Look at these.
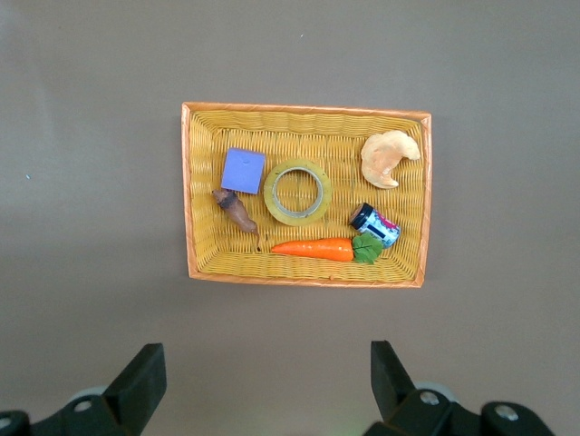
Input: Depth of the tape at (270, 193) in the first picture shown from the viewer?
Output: roughly 0.57 m
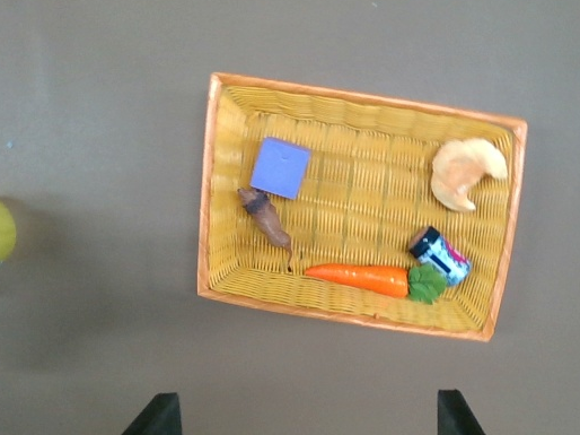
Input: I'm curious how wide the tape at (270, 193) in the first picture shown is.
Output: roughly 0.11 m
